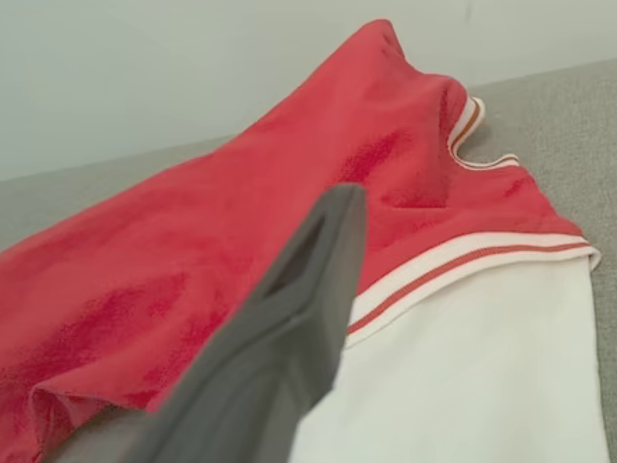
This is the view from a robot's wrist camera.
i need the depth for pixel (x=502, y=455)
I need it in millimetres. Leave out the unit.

195

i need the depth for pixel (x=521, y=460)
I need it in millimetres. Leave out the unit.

192

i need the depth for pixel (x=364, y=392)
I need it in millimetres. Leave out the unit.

223

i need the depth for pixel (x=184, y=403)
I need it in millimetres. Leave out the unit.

79

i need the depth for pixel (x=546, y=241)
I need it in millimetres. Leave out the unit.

236

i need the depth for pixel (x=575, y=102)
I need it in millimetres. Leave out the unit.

341

